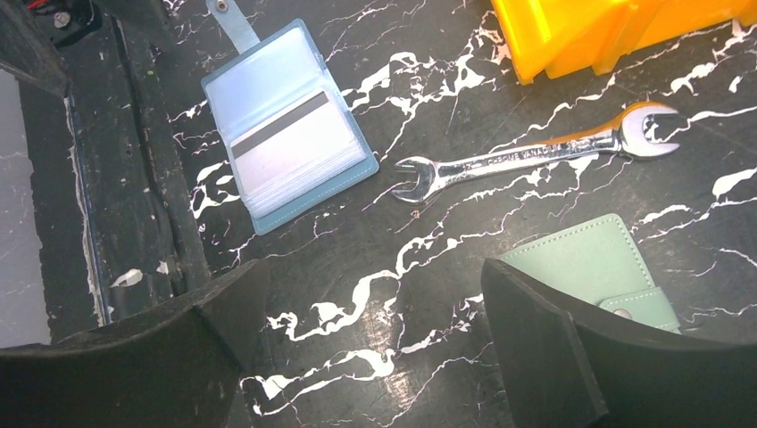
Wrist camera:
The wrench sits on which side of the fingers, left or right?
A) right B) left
A) right
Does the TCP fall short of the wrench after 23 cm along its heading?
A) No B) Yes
A) No
